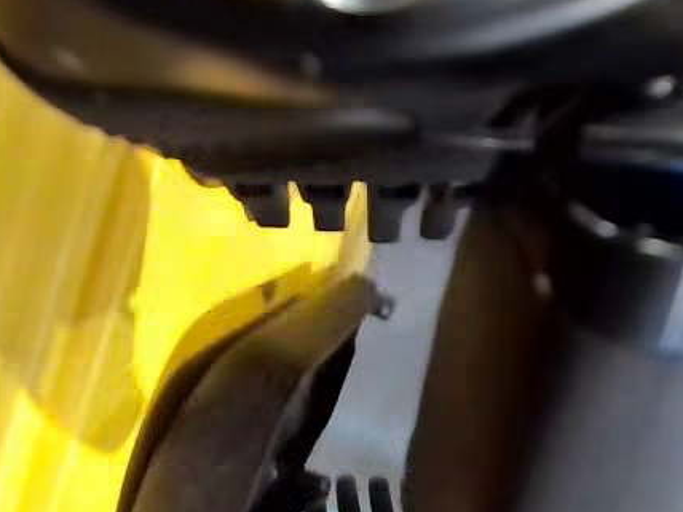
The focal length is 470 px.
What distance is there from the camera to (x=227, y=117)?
0.056 m

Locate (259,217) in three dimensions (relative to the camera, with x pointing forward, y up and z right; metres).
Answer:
(0.116, 0.009, -0.020)

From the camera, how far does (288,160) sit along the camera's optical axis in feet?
0.216

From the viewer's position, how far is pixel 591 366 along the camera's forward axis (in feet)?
0.148

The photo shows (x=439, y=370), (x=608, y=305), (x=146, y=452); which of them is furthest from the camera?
(x=146, y=452)

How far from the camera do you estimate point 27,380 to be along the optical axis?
97 mm

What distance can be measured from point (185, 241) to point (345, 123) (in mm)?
80

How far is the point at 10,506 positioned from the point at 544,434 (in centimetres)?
11.4

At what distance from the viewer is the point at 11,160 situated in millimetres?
95

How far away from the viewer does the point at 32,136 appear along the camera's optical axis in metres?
0.095

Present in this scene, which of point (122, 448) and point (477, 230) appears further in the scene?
point (122, 448)

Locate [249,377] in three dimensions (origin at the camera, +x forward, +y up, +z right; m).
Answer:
(0.125, -0.033, -0.025)

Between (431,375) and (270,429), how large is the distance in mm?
63

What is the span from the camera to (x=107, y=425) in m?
0.110

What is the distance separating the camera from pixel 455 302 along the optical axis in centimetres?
6.3

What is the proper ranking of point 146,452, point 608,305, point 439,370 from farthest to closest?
point 146,452, point 439,370, point 608,305

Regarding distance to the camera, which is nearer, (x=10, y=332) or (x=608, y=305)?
(x=608, y=305)

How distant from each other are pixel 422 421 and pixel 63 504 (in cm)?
9.1

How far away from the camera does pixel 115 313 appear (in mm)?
105

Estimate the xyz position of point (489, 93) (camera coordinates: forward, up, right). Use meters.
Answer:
(0.051, 0.016, 0.015)

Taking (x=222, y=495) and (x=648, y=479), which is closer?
(x=648, y=479)

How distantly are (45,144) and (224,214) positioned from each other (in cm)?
5.2
